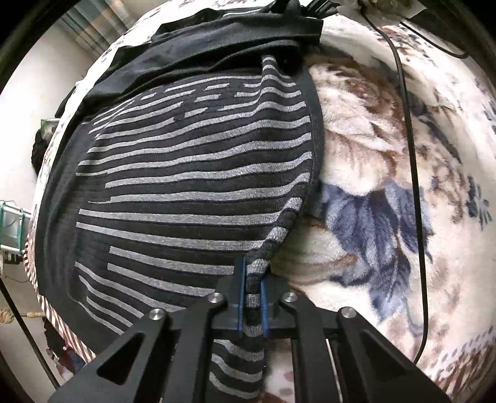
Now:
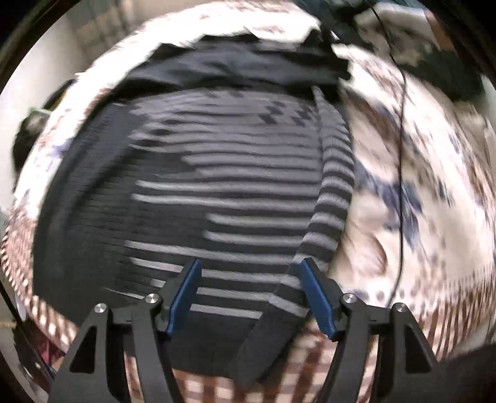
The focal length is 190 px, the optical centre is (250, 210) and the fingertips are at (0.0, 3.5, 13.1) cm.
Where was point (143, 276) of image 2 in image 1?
[83, 291]
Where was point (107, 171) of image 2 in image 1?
[63, 198]
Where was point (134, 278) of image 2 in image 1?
[80, 291]
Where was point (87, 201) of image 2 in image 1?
[57, 224]
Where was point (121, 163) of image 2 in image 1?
[71, 190]
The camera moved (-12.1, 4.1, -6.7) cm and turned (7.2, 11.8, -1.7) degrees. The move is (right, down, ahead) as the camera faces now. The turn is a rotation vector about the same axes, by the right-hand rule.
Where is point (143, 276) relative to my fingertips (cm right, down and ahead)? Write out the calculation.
In image 1: (83, 291)
Lens distortion: too large to triangulate
Estimated depth ≈ 15.2 cm
Right of the camera ≈ -10.2 cm
Down from the camera ≈ 6.3 cm
From the fingertips = (right, down, depth) - fingertips = (-10.2, 6.3, 15.2) - (0.0, 3.5, 13.1) = (-10.2, 2.8, 2.1) cm
Between the fingers? no
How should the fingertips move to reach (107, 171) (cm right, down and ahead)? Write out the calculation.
In image 1: (63, 198)
Lens distortion: too large to triangulate
Estimated depth ≈ 18.8 cm
Right of the camera ≈ -18.3 cm
Down from the camera ≈ -5.0 cm
From the fingertips = (right, down, depth) - fingertips = (-18.3, -5.0, 18.8) - (0.0, 3.5, 13.1) = (-18.3, -8.5, 5.7) cm
Between the fingers? no
